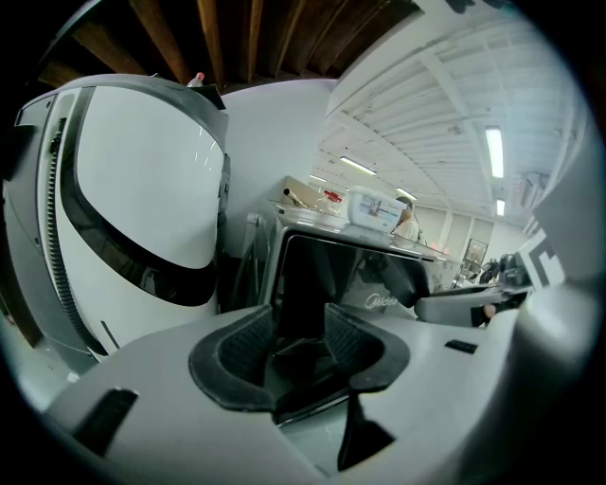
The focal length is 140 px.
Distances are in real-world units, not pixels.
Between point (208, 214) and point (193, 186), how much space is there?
8.4 cm

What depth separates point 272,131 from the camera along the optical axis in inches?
48.04

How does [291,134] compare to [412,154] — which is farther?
[412,154]

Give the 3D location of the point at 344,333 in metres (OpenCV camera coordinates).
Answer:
(0.028, 0.063, 0.082)

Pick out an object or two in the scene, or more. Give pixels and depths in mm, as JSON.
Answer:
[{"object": "logo", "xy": [382, 302], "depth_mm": 133}]

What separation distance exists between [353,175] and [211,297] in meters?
5.331

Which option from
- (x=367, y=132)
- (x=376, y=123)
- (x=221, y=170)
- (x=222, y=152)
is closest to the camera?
(x=222, y=152)

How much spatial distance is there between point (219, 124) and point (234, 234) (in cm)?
131.1

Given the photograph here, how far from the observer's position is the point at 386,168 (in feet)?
11.231

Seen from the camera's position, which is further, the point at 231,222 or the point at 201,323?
the point at 231,222

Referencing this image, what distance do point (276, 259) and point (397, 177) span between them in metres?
5.057

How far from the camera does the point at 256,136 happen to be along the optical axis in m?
1.183

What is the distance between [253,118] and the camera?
109.9 cm

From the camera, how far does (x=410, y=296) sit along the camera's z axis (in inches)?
5.55

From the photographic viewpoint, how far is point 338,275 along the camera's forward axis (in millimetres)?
117

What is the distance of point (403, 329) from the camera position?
0.062m

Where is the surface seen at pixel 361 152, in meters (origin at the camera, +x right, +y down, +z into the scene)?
(1.498, -2.184, 3.087)

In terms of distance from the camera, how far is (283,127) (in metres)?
1.247
